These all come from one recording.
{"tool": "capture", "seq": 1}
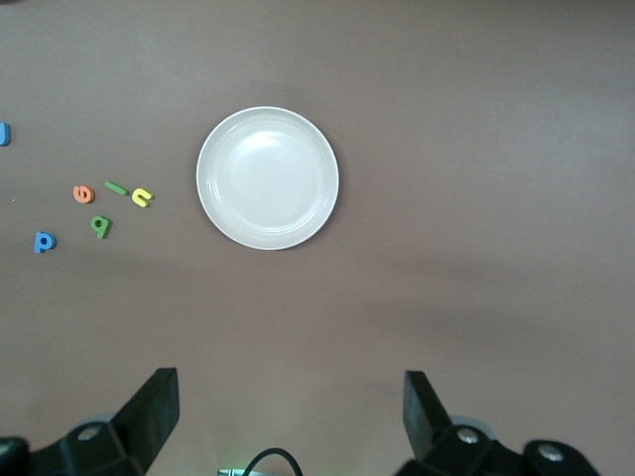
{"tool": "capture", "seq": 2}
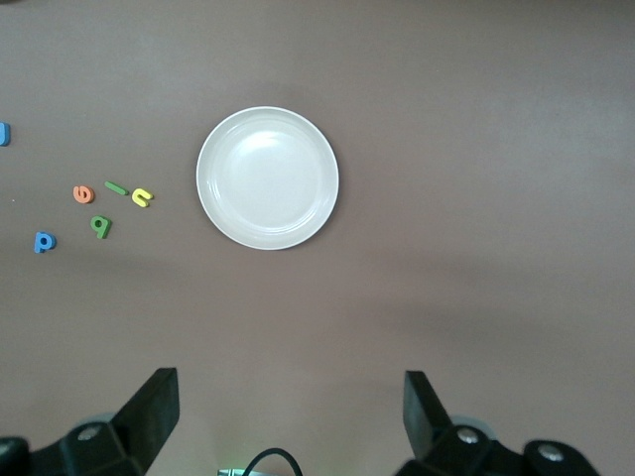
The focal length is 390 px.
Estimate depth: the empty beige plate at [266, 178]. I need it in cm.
55.5 cm
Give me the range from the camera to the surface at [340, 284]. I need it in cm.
59.4 cm
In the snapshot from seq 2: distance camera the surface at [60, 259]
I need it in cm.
59.3 cm
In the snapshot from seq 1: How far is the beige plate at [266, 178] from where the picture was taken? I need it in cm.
55.4 cm
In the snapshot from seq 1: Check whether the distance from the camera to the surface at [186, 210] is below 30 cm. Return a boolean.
false
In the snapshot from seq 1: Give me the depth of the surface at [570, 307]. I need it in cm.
59.7 cm
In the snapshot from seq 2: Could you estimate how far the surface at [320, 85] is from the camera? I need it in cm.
53.0 cm
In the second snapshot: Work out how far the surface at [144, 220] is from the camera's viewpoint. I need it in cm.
57.7 cm
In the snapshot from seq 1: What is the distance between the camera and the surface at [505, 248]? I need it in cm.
57.7 cm
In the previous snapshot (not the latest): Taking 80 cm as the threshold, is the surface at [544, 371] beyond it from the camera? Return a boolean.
false
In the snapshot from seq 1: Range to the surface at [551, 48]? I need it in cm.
51.4 cm
